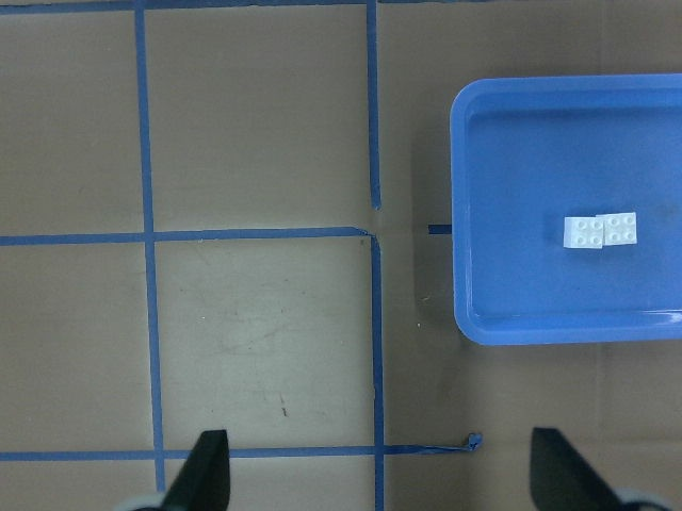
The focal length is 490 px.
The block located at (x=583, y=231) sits forty-two centimetres from the gripper's fingertips.
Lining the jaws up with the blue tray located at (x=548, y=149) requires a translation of twenty centimetres to the right and thirteen centimetres up.
